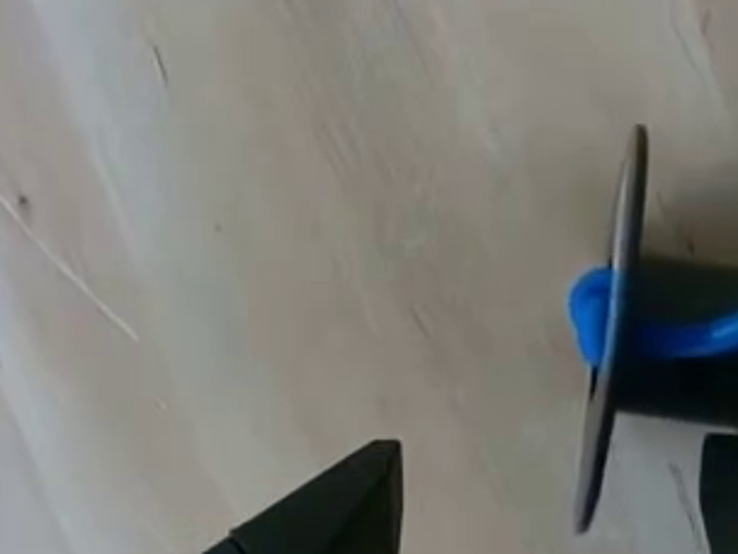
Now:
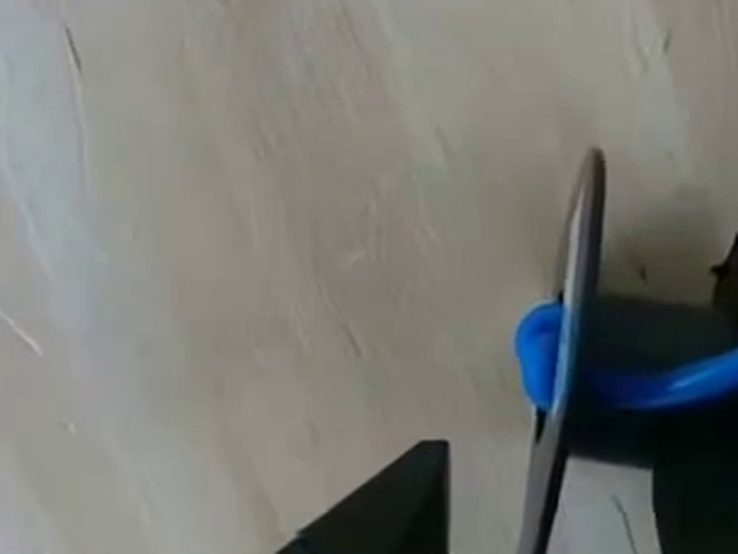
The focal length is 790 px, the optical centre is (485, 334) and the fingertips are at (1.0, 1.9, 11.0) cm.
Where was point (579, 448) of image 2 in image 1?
[628, 400]
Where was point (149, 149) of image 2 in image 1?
[228, 151]
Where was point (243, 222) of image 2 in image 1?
[314, 213]
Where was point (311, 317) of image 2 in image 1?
[378, 299]
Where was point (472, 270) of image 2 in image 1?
[527, 248]
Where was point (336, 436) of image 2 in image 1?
[402, 409]
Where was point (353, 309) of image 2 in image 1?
[416, 290]
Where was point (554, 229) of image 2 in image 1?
[605, 207]
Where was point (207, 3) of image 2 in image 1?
[277, 15]
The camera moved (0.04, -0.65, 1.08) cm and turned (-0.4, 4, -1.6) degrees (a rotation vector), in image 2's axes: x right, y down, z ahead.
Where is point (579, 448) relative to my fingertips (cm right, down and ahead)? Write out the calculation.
Same point in image 1: (628, 400)
Lens distortion: small
Corrected for the turn = (628, 400) rotated by (0.4, -4, 1.6) degrees = (570, 397)
Disparity in y = 397 - 448 = -51 px
Pixels from centre = 397 - 334 = 63 px
Depth = (focal length · move down - pixels from centre · move ahead) / disparity = (790 · (-0.65) - 63 · 1.08) / (-51) = (-513.5 - 68.04) / (-51) = -581.54 / (-51) = 11.4 cm
Right of the camera = (x - centre x) · depth / focal length = (579 - 485) · 11.4 / 790 = 1.4 cm
Down from the camera = (y - centre y) · depth / focal length = (448 - 334) · 11.4 / 790 = 1.6 cm
From the fingertips = (right, down, depth) - fingertips = (1.4, 1.6, 11.4) - (1.0, 1.9, 11.0) = (0.4, -0.3, 0.4) cm
Between the fingers? maybe
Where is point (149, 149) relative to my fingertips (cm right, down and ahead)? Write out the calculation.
Same point in image 1: (228, 151)
Lens distortion: small, but the shift is too small to rely on once the turn is undone
Depth ≈ 15.6 cm
Right of the camera = (x - centre x) · depth / focal length = (149 - 485) · 15.6 / 790 = -6.6 cm
Down from the camera = (y - centre y) · depth / focal length = (149 - 334) · 15.6 / 790 = -3.7 cm
From the fingertips = (right, down, depth) - fingertips = (-6.6, -3.7, 15.6) - (1.0, 1.9, 11.0) = (-7.6, -5.6, 4.6) cm
Between the fingers? no
